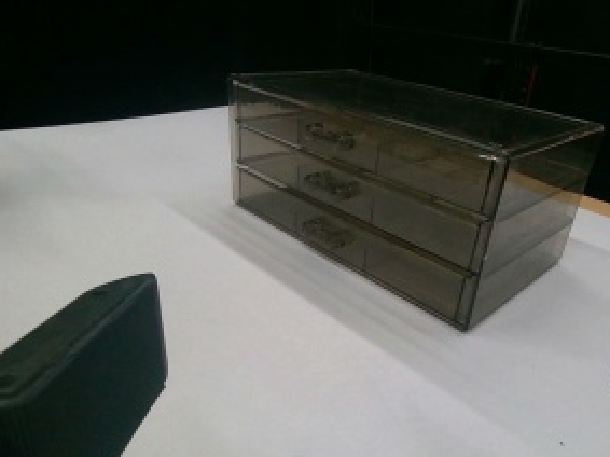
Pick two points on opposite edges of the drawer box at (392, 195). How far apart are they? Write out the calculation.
Real size ~ 26.1 cm
Opposite edges: (234, 161), (568, 234)
Size in the image = sqrt((568 - 234)**2 + (234 - 161)**2) = 342 px
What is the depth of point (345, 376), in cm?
23.0
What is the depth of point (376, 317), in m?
0.272
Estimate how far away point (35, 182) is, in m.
0.413
